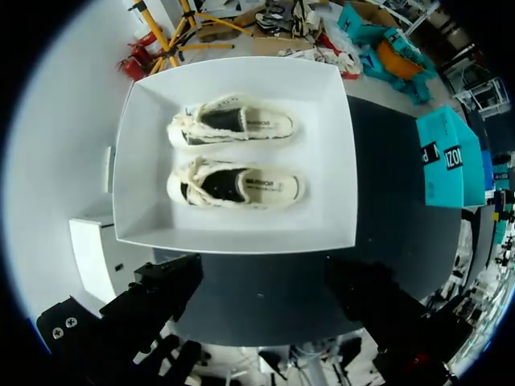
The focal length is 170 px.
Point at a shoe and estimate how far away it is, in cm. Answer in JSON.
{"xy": [208, 182], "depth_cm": 27.9}
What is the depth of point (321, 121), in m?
0.322
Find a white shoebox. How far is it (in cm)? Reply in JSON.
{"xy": [319, 223], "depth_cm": 34.6}
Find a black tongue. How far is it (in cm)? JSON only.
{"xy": [226, 120], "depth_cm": 26.8}
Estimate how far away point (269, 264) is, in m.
0.348
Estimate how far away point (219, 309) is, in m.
0.349
